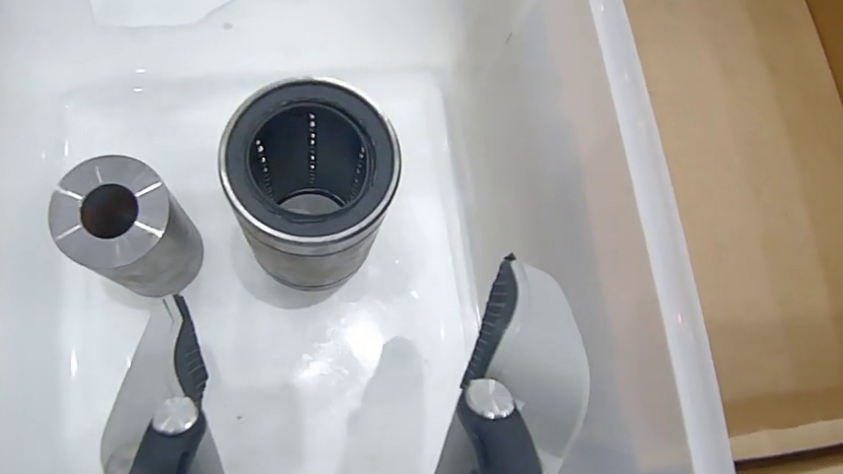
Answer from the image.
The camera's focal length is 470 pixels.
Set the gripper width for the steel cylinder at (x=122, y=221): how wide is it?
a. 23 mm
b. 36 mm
b
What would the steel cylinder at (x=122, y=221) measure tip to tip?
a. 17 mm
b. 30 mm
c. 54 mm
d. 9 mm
c
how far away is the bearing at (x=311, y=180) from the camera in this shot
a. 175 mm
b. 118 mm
a
